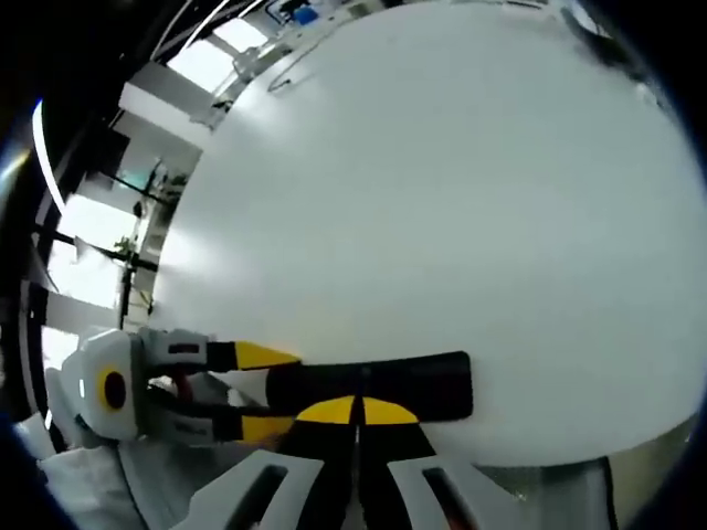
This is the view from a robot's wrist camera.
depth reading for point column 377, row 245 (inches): 6.4
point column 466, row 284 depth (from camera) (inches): 4.9
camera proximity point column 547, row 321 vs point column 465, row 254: point column 547, row 321
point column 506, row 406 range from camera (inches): 3.8
